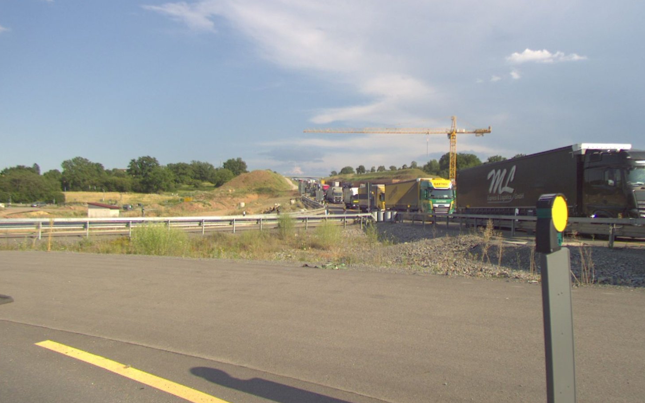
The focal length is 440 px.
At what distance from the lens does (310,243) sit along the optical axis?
24532 mm

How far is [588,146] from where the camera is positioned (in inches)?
765

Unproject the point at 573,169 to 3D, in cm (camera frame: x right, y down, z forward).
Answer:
(1132, -138, 1977)

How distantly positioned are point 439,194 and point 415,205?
12.9 feet

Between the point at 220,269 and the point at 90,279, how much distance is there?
254cm

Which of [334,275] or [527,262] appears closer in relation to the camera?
[334,275]

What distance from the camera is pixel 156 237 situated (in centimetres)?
1633

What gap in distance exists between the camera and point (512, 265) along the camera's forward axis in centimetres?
1271

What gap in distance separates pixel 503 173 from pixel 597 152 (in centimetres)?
774

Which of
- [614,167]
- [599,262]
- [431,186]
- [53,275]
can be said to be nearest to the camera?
[53,275]

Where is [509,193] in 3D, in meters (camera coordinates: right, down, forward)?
(10.69, -0.41, 25.12)

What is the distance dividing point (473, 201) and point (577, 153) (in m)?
10.9

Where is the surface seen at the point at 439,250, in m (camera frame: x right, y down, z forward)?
(4.89, 1.99, 18.42)

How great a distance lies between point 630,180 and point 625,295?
13.2 metres

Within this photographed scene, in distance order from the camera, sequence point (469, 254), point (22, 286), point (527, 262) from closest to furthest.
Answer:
point (22, 286), point (527, 262), point (469, 254)

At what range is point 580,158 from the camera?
63.8 feet

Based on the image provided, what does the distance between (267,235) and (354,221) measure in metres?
16.9

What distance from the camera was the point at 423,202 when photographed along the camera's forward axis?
40.9m

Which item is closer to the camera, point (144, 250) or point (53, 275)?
point (53, 275)

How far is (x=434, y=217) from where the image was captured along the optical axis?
29680 mm

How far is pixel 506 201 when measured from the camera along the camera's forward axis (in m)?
25.4

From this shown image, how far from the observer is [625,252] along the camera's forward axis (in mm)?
11365

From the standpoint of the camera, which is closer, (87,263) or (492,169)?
(87,263)
